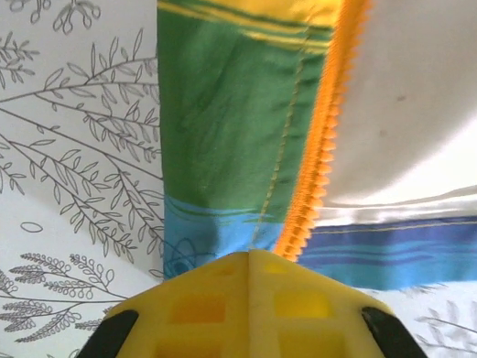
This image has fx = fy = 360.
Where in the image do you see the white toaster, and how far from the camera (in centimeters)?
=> No white toaster in view.
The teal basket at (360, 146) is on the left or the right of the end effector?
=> Teal basket not found.
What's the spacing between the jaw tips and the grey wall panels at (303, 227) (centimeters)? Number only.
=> No grey wall panels visible.
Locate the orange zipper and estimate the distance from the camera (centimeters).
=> (332, 102), 10 centimetres
